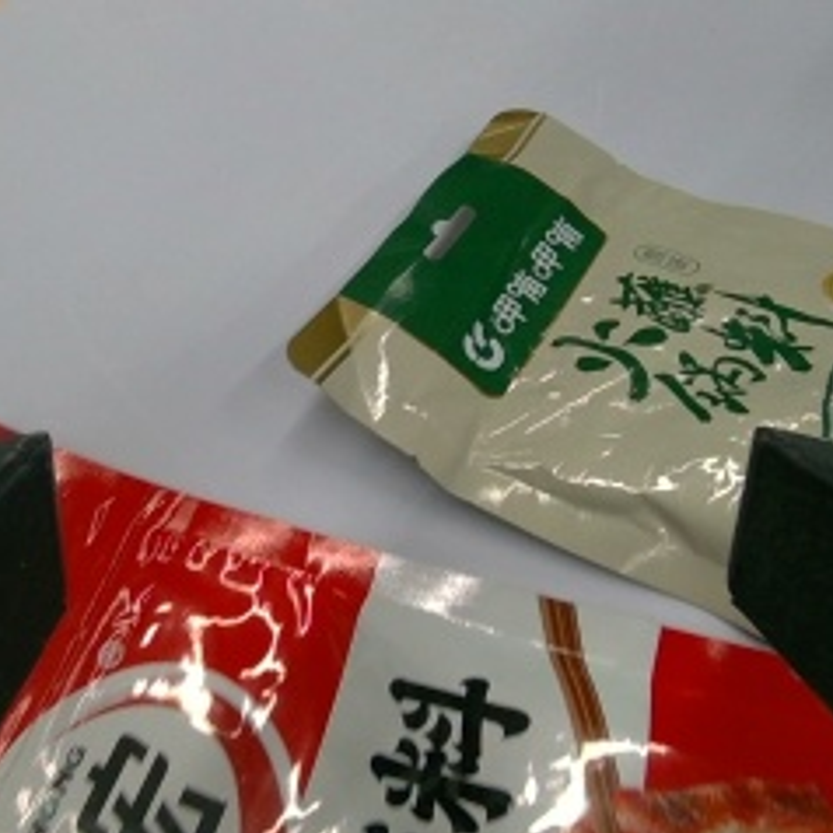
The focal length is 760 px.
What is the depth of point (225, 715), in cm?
15.1
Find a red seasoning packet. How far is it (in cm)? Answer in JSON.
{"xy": [292, 687], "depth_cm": 15.3}
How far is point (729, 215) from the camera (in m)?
0.218
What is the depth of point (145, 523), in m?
0.176
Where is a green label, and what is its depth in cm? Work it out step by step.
Pixel: (470, 274)
Edge pixels: (410, 215), (556, 317)
Size in the image = √((556 - 410)² + (317 - 215)²) = 178 px
True size ≈ 4.8 cm
Distance = focal length · true size / size in the image = 760 · 4.8 / 178 = 20.5 cm
